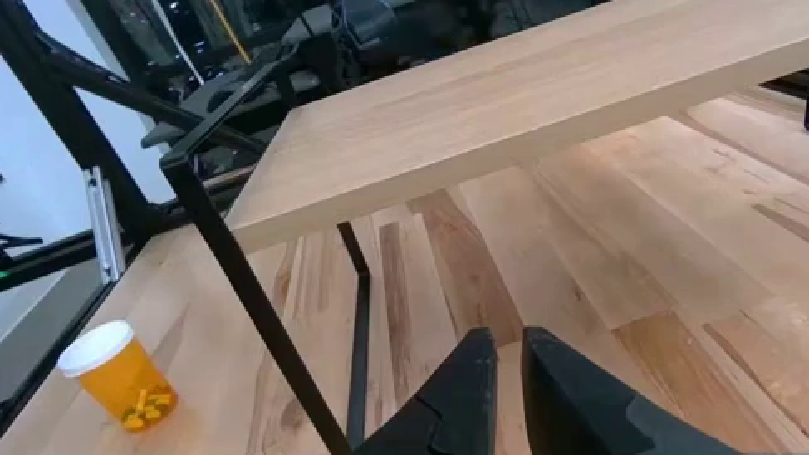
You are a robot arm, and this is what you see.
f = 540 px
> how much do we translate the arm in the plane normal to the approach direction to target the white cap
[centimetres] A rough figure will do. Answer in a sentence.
Correction is 24cm to the left and 12cm down.
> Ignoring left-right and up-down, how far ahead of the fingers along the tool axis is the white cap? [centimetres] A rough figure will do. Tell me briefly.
The white cap: 20cm.
